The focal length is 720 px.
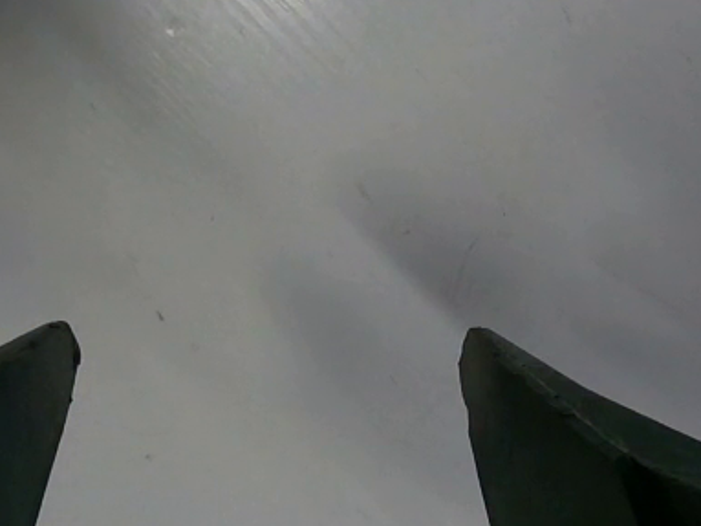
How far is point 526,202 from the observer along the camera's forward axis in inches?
7.61

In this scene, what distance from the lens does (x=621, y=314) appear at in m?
0.200

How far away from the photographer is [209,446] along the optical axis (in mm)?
268

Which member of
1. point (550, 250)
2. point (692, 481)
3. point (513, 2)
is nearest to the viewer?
point (692, 481)

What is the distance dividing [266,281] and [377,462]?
0.244 ft

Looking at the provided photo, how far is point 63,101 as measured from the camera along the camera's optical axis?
221 millimetres

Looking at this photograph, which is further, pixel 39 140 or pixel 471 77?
pixel 39 140

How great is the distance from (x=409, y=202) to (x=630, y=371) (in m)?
0.077

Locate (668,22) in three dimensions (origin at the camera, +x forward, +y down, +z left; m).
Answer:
(0.166, -0.054, -0.071)

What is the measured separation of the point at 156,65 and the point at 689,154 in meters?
0.144

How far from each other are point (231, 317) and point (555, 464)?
0.511 feet

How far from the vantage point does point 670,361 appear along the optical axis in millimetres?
202

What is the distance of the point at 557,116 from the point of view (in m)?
0.181

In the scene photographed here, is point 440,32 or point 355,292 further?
point 355,292

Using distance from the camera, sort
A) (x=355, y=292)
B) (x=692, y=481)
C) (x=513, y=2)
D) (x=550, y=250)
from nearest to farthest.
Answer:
(x=692, y=481)
(x=513, y=2)
(x=550, y=250)
(x=355, y=292)

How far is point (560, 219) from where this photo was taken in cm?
19.3

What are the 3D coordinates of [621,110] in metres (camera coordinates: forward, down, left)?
(0.177, -0.036, -0.065)

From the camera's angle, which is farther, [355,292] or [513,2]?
[355,292]

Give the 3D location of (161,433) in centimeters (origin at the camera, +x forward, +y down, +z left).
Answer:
(27.3, 6.6, 7.3)

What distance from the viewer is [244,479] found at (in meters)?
0.271

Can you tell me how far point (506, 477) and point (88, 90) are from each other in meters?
0.168

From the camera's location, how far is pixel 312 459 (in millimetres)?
256
